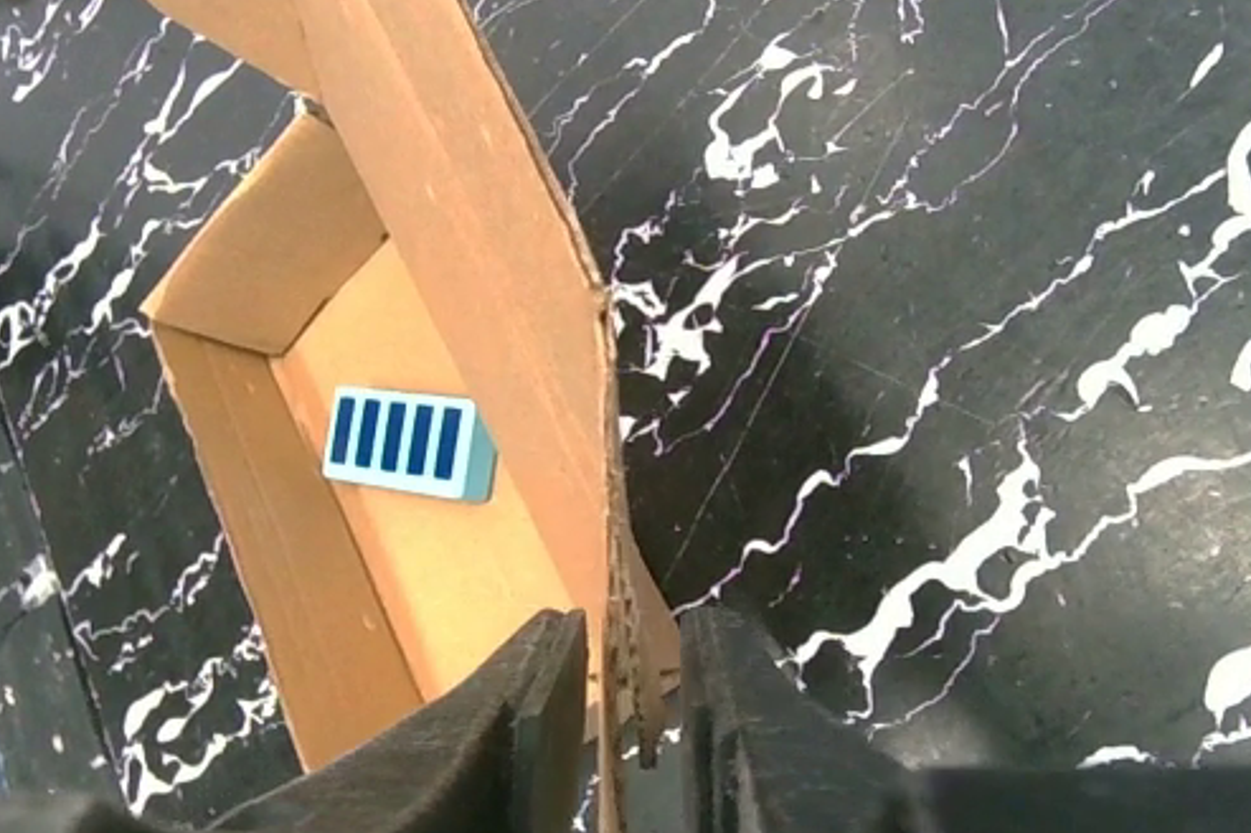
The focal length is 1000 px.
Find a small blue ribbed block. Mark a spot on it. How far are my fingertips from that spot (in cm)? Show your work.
Where the fingertips would meet: at (627, 627), depth ≈ 14.9 cm
Small blue ribbed block: at (394, 440), depth ≈ 30.0 cm
Ahead = object depth − fingertip depth = 30.0 − 14.9 = 15.1 cm
Right of the fingertips ≈ -7.8 cm
Down from the fingertips ≈ -3.9 cm
Distance = √(ahead² + right² + down²) = √(15.1² + (-7.8)² + (-3.9)²) = 17.4 cm
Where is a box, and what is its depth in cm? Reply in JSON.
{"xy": [338, 237], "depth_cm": 31.4}
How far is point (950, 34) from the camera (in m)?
0.251
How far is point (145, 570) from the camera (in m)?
0.378
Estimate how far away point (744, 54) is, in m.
0.278
